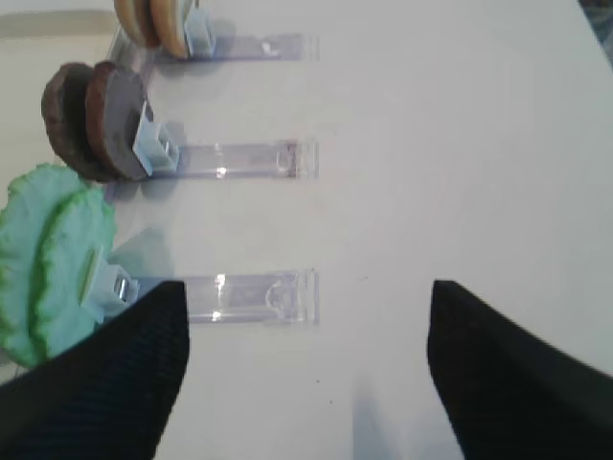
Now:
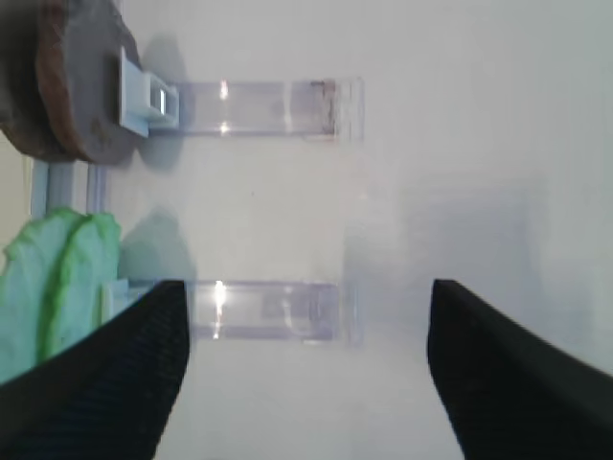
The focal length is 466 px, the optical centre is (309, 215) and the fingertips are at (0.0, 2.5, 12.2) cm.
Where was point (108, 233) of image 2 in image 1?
[108, 215]
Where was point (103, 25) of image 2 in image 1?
[135, 88]
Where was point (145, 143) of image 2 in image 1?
[146, 182]
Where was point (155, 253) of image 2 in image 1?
[141, 259]
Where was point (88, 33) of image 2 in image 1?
[124, 85]
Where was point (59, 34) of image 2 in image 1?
[107, 72]
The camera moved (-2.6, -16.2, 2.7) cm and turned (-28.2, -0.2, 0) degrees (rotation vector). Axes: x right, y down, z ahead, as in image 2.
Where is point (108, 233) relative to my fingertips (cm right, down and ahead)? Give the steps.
In image 1: (108, 215)
Lens distortion: small
With the camera's turn undone = (108, 215) rotated by (28.2, 0.2, 0) degrees = (83, -35)
Parallax in y = -35 - 233 = -268 px
Pixels from centre = -35 - 215 = -250 px
Depth = (focal length · move down - pixels from centre · move ahead) / parallax = (466 · (-16.2) - (-250) · 2.7) / (-268) = (-7549.2 - (-675)) / (-268) = -6874.2 / (-268) = 25.6 cm
Right of the camera = (x - centre x) · depth / focal length = (108 - 309) · 25.6 / 466 = -11.0 cm
Down from the camera = (y - centre y) · depth / focal length = (233 - 215) · 25.6 / 466 = 1.0 cm
Offset = (right, down, depth) - fingertips = (-11.0, 1.0, 25.6) - (0.0, 2.5, 12.2) = (-11.0, -1.5, 13.4) cm
Between the fingers? no
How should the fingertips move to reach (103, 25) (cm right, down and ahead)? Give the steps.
In image 1: (135, 88)
Lens distortion: small
With the camera's turn undone = (135, 88) rotated by (28.2, 0.2, 0) degrees = (80, -226)
Parallax in y = -226 - 25 = -251 px
Pixels from centre = -226 - 215 = -441 px
Depth = (focal length · move down - pixels from centre · move ahead) / parallax = (466 · (-16.2) - (-441) · 2.7) / (-251) = (-7549.2 - (-1190.7)) / (-251) = -6358.5 / (-251) = 25.3 cm
Right of the camera ≈ -11.0 cm
Down from the camera ≈ -10.2 cm
Offset = (right, down, depth) - fingertips = (-11.0, -10.2, 25.3) - (0.0, 2.5, 12.2) = (-11.0, -12.7, 13.1) cm
Between the fingers? no
